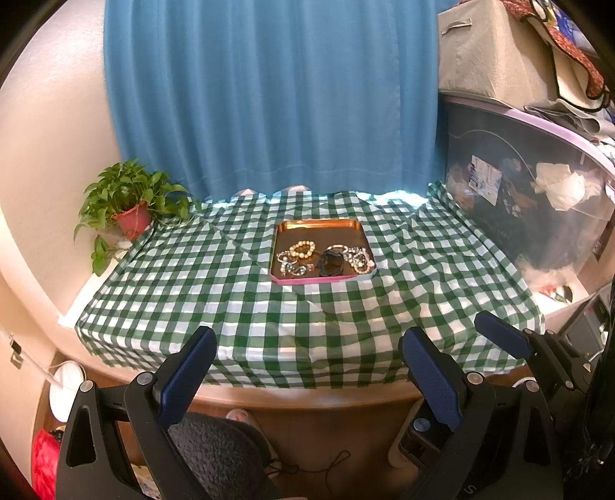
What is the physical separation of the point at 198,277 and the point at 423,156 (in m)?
0.827

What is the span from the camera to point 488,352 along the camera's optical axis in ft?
1.299

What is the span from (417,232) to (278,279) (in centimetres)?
44.1

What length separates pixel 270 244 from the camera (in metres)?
0.658

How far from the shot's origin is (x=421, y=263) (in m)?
0.564

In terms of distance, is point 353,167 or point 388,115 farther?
point 353,167

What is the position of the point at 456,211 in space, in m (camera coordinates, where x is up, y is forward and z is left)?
(0.170, 0.702, -0.521)

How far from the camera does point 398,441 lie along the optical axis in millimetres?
568

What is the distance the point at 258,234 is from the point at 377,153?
487 millimetres

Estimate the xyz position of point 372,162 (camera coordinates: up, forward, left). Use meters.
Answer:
(0.344, 0.762, -0.227)

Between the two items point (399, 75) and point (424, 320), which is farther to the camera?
point (399, 75)

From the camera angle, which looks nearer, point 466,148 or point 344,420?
point 466,148

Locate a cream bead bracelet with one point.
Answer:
[303,248]

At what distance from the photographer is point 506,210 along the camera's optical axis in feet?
1.546

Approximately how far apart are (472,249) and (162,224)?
110.3 centimetres

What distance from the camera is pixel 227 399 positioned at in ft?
2.244

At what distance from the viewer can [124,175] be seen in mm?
599

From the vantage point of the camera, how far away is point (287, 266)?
58.6 centimetres
